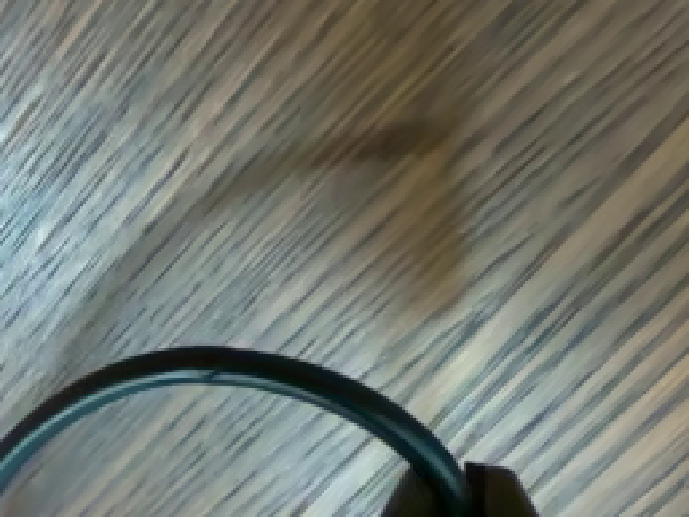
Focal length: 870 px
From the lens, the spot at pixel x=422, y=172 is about 9.8cm away.
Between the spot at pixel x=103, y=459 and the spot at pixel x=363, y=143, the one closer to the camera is the spot at pixel x=363, y=143.
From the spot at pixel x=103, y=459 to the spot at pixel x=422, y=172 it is 5.9cm.
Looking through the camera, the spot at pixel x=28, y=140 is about 9.7cm away.
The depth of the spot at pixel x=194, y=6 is 8.9cm.
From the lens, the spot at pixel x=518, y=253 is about 10.3cm away.
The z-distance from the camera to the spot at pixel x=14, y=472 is 12.1cm.
